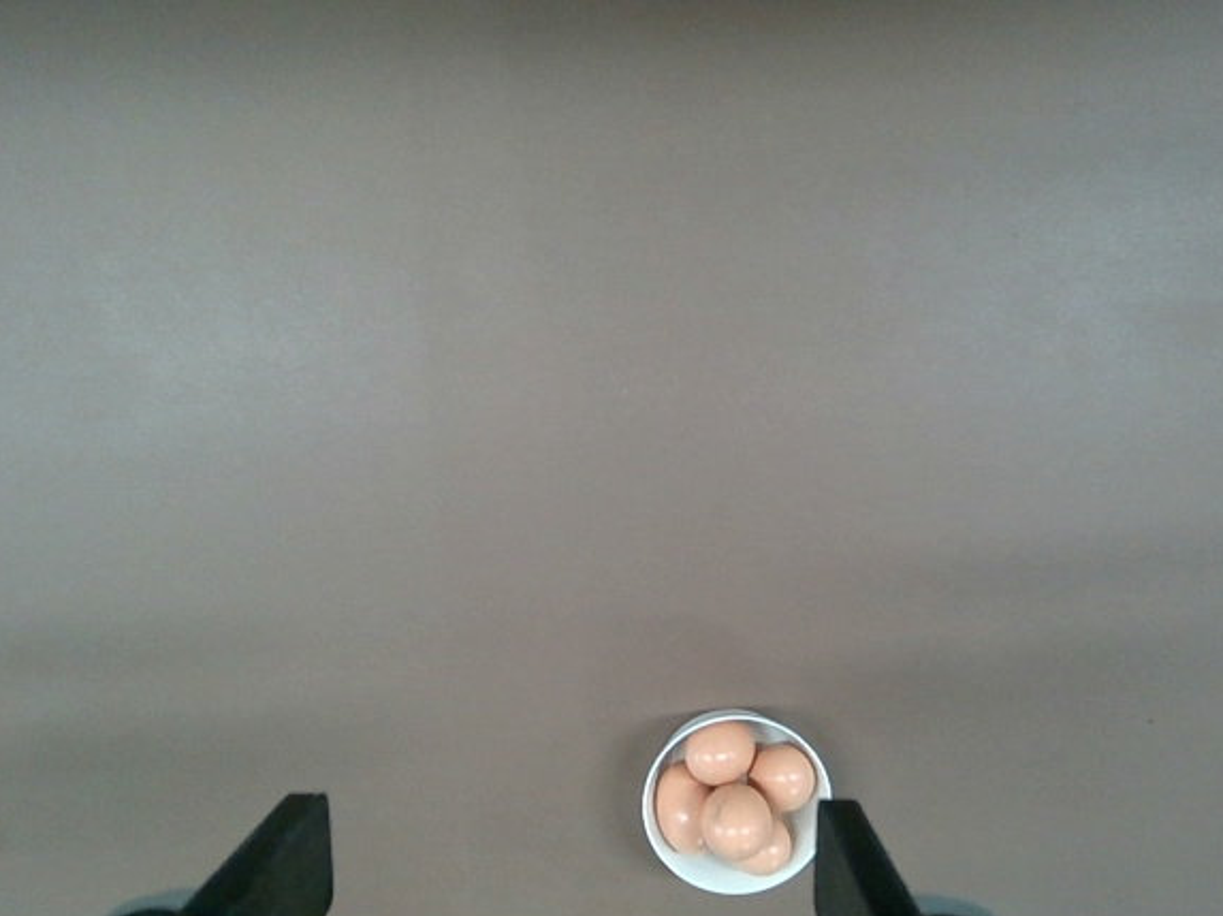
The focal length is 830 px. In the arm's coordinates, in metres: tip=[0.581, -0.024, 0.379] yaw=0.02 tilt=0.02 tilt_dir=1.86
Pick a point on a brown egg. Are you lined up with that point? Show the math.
Brown egg: at (722, 748)
Where the gripper would land: (616, 553)
Offset right in the image ≈ 0.064 m
Offset up in the image ≈ -0.116 m
Image right, in the arm's axes = (cos(yaw), sin(yaw)) = (cos(0.02), sin(0.02)) = (1.000, 0.020)
Image up, in the arm's axes = (-sin(yaw), cos(yaw)) = (-0.020, 1.000)
Move = offset right * image right + offset up * image up = 0.064 * (1.000, 0.020) + (-0.116) * (-0.020, 1.000) = (0.066, -0.115) m
Target = tip + move = (0.581, -0.024) + (0.066, -0.115) = (0.647, -0.139) m
Length of the move = sqrt(0.066^2 + (-0.115)^2) = 0.133 m
Lined up (within 0.02 m)? 0.133 >= 0.02, so no
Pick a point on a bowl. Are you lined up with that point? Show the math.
Bowl: at (711, 874)
Where the gripper would land: (616, 553)
Offset right in the image ≈ 0.058 m
Offset up in the image ≈ -0.202 m
Image right, in the arm's axes = (cos(yaw), sin(yaw)) = (cos(0.02), sin(0.02)) = (1.000, 0.020)
Image up, in the arm's axes = (-sin(yaw), cos(yaw)) = (-0.020, 1.000)
Move = offset right * image right + offset up * image up = 0.058 * (1.000, 0.020) + (-0.202) * (-0.020, 1.000) = (0.062, -0.201) m
Target = tip + move = (0.581, -0.024) + (0.062, -0.201) = (0.643, -0.225) m
Length of the move = sqrt(0.062^2 + (-0.201)^2) = 0.210 m
Lined up (within 0.02 m)? 0.210 >= 0.02, so no
